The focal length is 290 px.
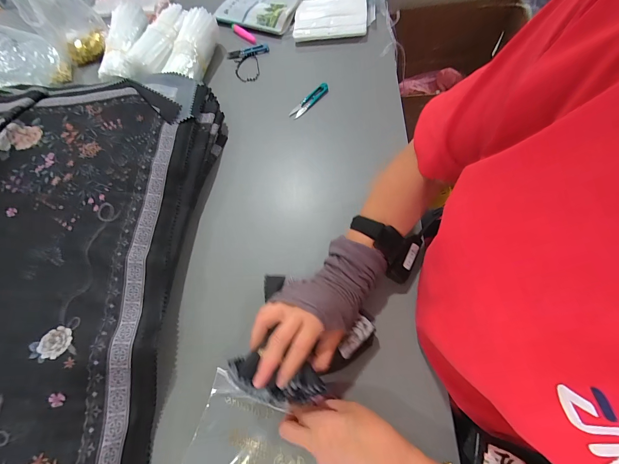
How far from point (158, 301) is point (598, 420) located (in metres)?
0.469

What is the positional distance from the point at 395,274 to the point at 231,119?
45.8 centimetres

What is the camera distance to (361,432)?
309 mm

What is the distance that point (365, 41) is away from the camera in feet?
2.186

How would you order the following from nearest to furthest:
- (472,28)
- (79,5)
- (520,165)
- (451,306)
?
(520,165)
(451,306)
(79,5)
(472,28)

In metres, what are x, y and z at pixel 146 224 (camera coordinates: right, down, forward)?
(-0.257, -0.012, 0.464)

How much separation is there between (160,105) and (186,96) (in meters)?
0.053

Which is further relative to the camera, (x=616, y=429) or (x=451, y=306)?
(x=451, y=306)

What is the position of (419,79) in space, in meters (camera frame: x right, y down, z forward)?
(0.356, -0.495, 0.953)

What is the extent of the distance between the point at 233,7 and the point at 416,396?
932mm

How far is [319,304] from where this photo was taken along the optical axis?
340mm

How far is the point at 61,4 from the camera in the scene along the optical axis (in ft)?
2.152

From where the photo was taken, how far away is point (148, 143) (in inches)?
20.31

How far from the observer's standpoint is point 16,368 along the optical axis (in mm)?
357

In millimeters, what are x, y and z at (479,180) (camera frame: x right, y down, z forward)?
(145, -44, 250)

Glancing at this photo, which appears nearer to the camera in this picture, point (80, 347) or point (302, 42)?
point (80, 347)

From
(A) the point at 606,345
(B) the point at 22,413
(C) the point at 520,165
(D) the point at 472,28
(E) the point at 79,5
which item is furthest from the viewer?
(D) the point at 472,28

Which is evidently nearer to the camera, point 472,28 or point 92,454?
point 92,454

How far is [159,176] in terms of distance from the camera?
1.615ft

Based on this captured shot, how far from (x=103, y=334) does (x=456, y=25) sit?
115.5cm

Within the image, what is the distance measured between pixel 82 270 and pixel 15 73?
63.4 cm

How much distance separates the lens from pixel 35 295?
1.343 feet

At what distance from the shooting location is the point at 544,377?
0.653ft
